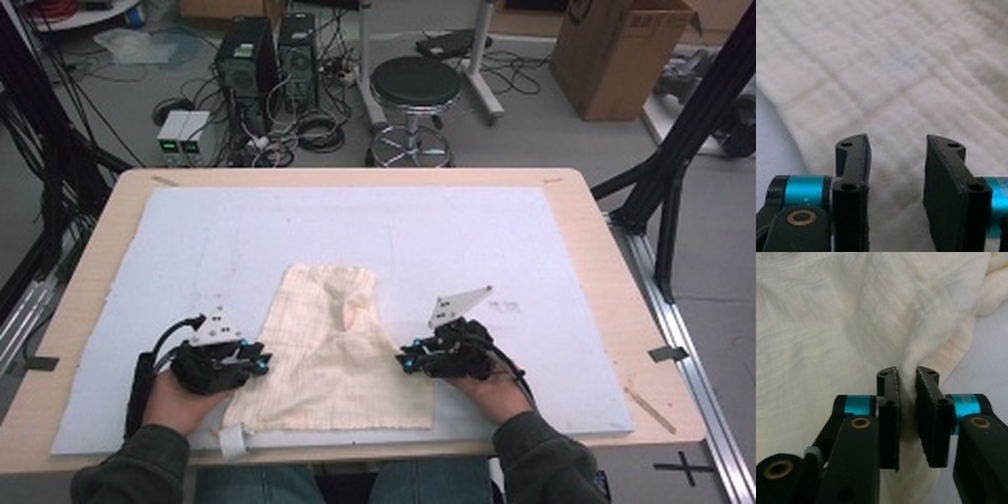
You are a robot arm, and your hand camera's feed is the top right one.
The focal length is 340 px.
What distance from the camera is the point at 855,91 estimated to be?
134 mm

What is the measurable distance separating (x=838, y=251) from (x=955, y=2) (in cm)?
13.9

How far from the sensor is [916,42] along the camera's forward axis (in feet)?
0.500

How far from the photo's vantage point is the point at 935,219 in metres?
0.092

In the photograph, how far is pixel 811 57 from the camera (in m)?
0.143

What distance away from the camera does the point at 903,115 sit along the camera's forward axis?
0.426ft

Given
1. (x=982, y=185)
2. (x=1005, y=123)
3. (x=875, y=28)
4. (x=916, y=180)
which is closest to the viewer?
(x=982, y=185)

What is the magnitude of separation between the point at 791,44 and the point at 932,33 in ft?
0.205

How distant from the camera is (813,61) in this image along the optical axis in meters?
0.141

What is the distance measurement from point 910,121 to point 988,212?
0.061 metres

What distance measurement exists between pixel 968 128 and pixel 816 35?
77 millimetres

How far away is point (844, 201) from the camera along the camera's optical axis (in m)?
0.070

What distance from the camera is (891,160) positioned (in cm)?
10.9

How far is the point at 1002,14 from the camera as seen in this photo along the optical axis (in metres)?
0.160

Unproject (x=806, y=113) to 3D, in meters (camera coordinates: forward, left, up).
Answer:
(0.127, 0.028, 0.005)

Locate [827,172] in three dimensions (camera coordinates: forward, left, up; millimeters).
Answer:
(98, 16, -14)

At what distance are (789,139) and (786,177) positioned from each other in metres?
0.041

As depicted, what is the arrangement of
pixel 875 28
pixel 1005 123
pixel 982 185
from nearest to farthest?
1. pixel 982 185
2. pixel 1005 123
3. pixel 875 28

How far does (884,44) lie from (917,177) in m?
0.066

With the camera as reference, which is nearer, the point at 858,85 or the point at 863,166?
the point at 863,166

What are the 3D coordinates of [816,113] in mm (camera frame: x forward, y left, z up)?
(127, 25, 5)

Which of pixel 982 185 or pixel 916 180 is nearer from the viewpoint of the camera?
pixel 982 185
